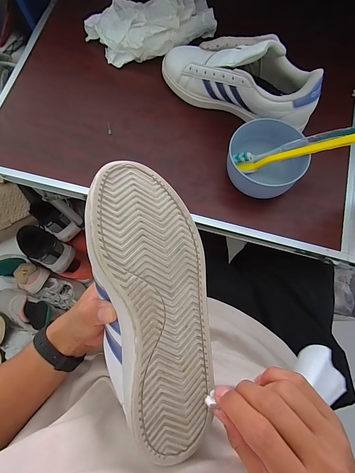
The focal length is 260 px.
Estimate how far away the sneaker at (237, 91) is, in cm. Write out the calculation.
Edge pixels: (162, 62), (321, 89)
Real size across the line of sight: about 24.9 cm
Size in pixels = sqrt((321 - 162)^2 + (89 - 62)^2) = 161 px
Depth = focal length * real size / size in pixels = 260 * 24.9 / 161 = 40.2 cm
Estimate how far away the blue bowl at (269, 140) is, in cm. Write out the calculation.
Edge pixels: (226, 158), (311, 158)
Real size across the line of sight: about 12.6 cm
Size in pixels = 311 - 226 = 85 px
Depth = focal length * real size / size in pixels = 260 * 12.6 / 85 = 38.5 cm
